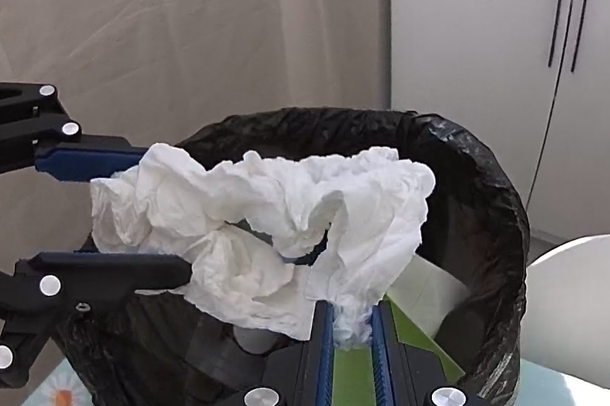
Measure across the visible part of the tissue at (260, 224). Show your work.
True span ≈ 5.6 cm
Edge pixels: (259, 328), (262, 159)
Apparent span = √((262 - 259)² + (328 - 159)²) = 169 px
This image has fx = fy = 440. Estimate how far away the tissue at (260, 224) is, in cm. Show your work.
Distance from the camera = focal length × true span / apparent span = 440 × 5.6 / 169 = 14.6 cm
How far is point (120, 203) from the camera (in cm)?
13.7
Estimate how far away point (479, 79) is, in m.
1.146
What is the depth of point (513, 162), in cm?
125.2
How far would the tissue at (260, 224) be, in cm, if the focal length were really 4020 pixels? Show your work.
Distance from the camera = focal length × true span / apparent span = 4020 × 5.6 / 169 = 133.2 cm
